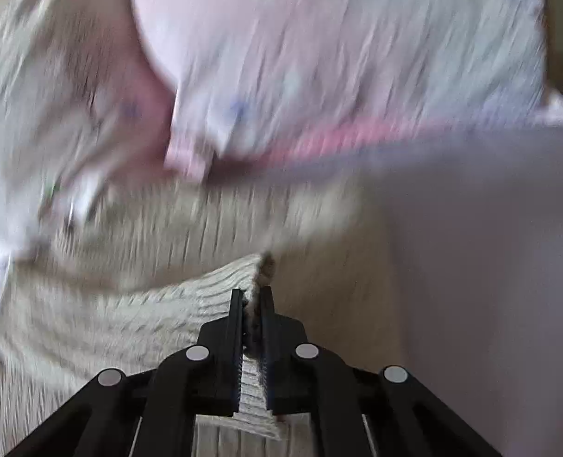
For this image, is the camera closer to the surface at (349, 213) or not, when compared with the surface at (391, 306)?
No
Please report the distance between the lens and the surface at (321, 309). Round it.
7 inches
what depth is the surface at (226, 444) at
Round it.
5 inches
So how far away from us is the surface at (419, 56) in this picture? Round it.
7 inches
Give the depth of the surface at (70, 364) relative to the camera. Round it.
7 inches
From this vantage point, how far off is the surface at (433, 298)? Round it.
6 inches
Q: distance between the surface at (349, 213) and the surface at (419, 56)? Round it.
5 inches
